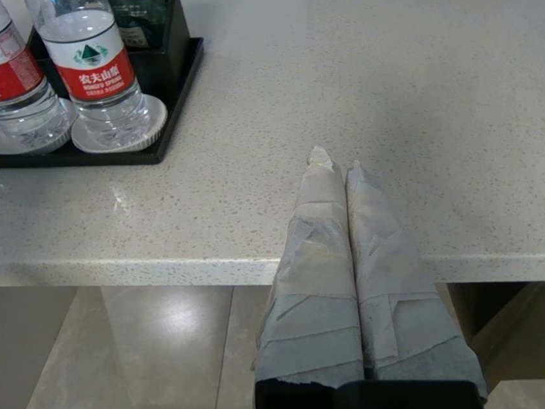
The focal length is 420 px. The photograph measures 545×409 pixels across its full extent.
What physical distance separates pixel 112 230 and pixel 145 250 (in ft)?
0.126

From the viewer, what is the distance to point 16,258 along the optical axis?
0.359 meters

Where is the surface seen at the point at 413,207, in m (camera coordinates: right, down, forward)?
(0.119, 0.002, 0.338)

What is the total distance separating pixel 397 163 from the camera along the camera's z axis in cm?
37.0

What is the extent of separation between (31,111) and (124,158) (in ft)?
0.359

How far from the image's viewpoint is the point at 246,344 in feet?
3.890

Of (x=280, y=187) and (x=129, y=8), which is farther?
(x=129, y=8)

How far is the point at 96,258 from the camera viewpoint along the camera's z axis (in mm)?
348

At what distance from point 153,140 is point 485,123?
33.0 cm

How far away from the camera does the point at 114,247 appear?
1.159 ft

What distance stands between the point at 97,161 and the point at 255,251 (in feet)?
0.636

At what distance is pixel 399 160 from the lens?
1.222 feet

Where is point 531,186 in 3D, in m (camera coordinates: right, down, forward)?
(0.227, -0.016, 0.341)

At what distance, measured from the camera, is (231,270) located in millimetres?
339

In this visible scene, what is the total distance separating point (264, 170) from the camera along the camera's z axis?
37.8 cm

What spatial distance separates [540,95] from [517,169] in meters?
0.121

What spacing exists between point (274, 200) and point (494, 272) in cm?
18.8

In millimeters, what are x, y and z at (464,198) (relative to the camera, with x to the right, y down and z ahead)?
(164, -5, 339)

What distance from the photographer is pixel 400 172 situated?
14.26 inches

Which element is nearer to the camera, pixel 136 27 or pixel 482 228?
pixel 482 228

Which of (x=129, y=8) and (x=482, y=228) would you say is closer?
(x=482, y=228)
